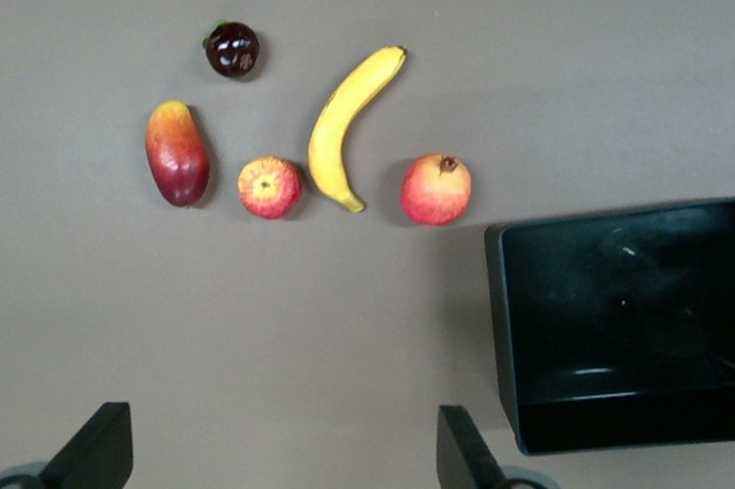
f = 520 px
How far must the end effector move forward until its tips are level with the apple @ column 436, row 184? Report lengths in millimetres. 385mm forward.
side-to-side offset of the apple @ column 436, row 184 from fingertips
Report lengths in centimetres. 13.4cm to the right, roughly.
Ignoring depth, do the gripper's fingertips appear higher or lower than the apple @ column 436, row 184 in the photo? In the photo, the gripper's fingertips appear lower than the apple @ column 436, row 184.
